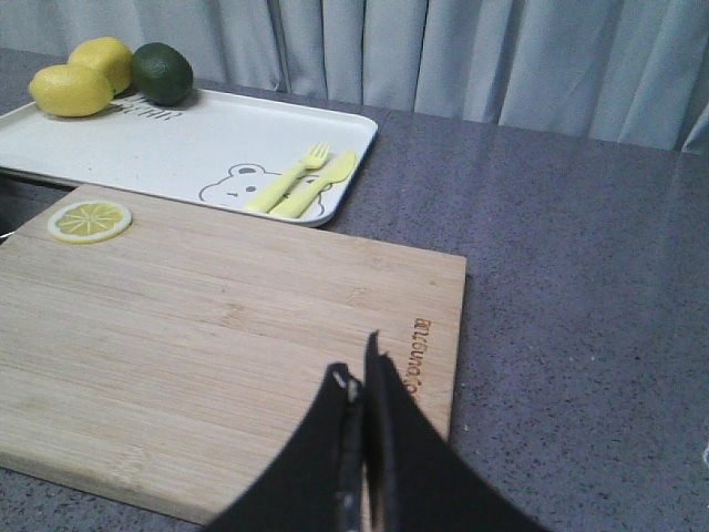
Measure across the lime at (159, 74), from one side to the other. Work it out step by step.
Actual size ≈ 6.2 cm
Edge pixels: (142, 92), (179, 54)
Size in pixels = √((179 − 142)² + (92 − 54)²) = 53 px
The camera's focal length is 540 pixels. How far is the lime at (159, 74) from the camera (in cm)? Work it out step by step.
Depth = focal length × actual size ÷ size in pixels = 540 × 6.2 ÷ 53 = 63.2 cm
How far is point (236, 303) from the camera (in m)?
0.36
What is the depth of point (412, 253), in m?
0.42
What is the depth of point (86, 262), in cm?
38.0
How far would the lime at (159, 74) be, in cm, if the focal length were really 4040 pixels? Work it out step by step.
Depth = focal length × actual size ÷ size in pixels = 4040 × 6.2 ÷ 53 = 472.6 cm
